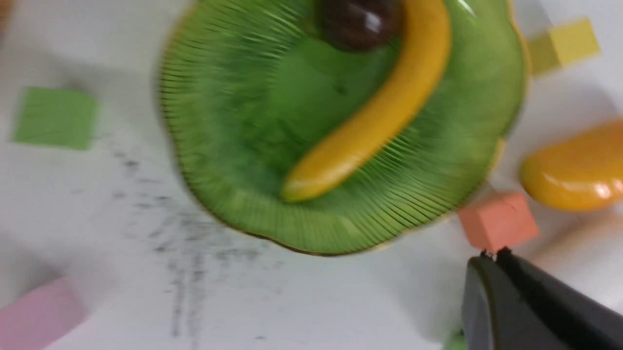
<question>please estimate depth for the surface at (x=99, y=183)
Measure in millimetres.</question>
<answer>Roughly 316 mm</answer>
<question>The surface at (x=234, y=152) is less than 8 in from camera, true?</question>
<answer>No</answer>
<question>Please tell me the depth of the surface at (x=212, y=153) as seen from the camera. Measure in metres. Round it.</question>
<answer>Roughly 0.31 m</answer>
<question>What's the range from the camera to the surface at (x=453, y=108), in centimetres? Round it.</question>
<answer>Roughly 34 cm</answer>
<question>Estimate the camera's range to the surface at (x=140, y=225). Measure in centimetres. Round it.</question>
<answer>Roughly 32 cm</answer>
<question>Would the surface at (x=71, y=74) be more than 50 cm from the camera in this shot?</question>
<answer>No</answer>
